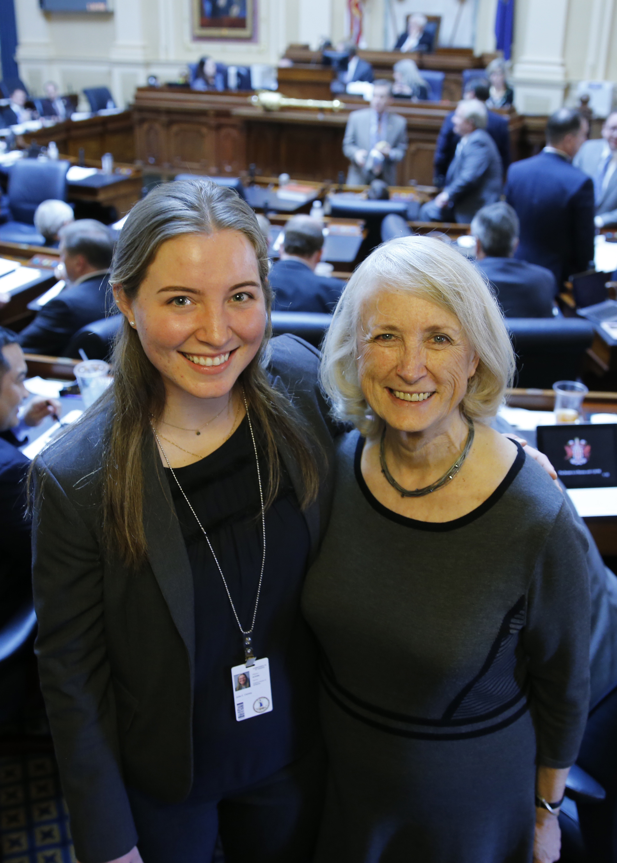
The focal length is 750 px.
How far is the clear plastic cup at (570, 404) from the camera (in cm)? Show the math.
Edge pixels: (569, 380), (569, 423)
Actual span ≈ 14.4 cm
Apparent span = 423 - 380 = 43 px
Distance = focal length × actual span / apparent span = 750 × 14.4 / 43 = 251.2 cm
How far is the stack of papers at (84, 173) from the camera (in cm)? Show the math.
Edge pixels: (67, 180), (98, 170)
Actual span ≈ 30.9 cm
Apparent span = √((98 - 67)² + (180 - 170)²) = 33 px
Distance = focal length × actual span / apparent span = 750 × 30.9 / 33 = 702.3 cm
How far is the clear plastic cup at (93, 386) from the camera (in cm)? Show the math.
Edge pixels: (78, 362), (92, 404)
Actual span ≈ 15.0 cm
Apparent span = √((92 - 78)² + (404 - 362)²) = 44 px
Distance = focal length × actual span / apparent span = 750 × 15.0 / 44 = 255.7 cm
